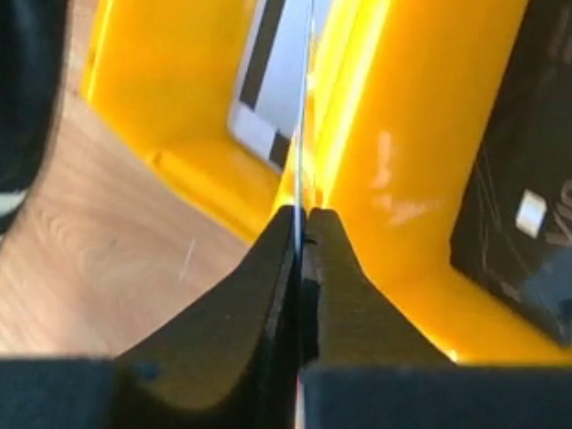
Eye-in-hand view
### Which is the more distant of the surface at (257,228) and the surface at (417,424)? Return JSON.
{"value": "surface at (257,228)"}

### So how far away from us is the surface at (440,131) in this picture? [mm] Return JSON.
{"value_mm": 233}

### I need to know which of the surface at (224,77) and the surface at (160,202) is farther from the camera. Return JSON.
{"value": "surface at (160,202)"}

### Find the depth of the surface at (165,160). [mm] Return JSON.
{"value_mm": 322}

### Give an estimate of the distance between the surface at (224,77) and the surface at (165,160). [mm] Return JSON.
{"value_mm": 43}

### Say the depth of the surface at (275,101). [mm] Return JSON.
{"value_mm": 313}

